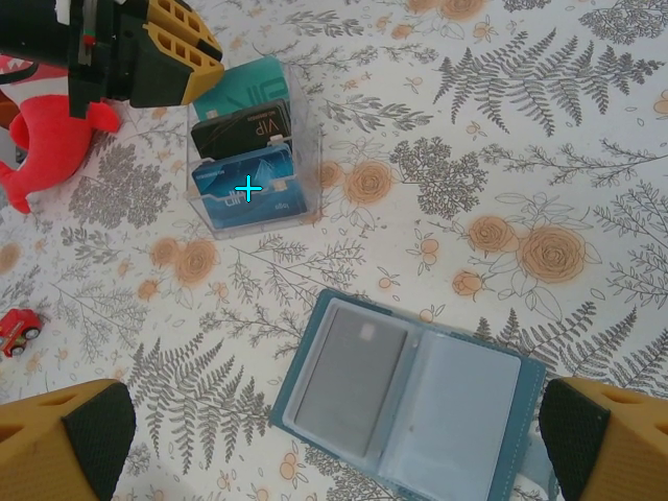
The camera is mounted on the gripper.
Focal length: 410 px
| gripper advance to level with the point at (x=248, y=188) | 26 centimeters. |
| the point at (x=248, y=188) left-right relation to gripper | Left. |
